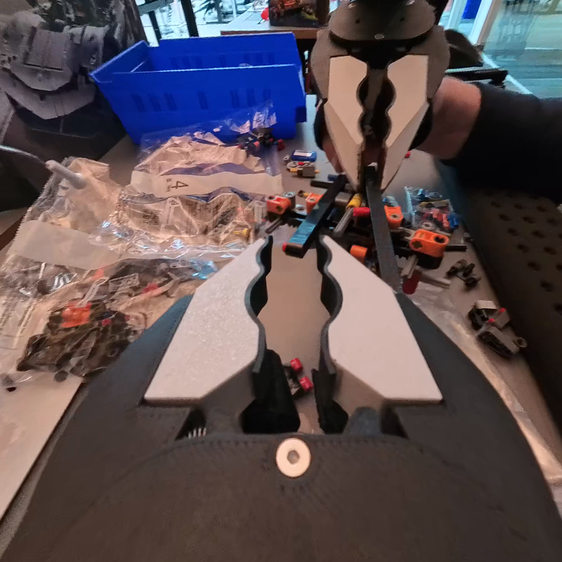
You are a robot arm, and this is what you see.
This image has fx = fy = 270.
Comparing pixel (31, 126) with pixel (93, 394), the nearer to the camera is pixel (93, 394).
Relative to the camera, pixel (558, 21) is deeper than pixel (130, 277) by 102.0 in.
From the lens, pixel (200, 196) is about 12.7 in away.
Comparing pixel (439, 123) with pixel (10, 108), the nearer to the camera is pixel (439, 123).
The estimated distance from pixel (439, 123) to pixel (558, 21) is 194.6 in.
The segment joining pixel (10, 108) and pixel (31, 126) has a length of 1.0 in.
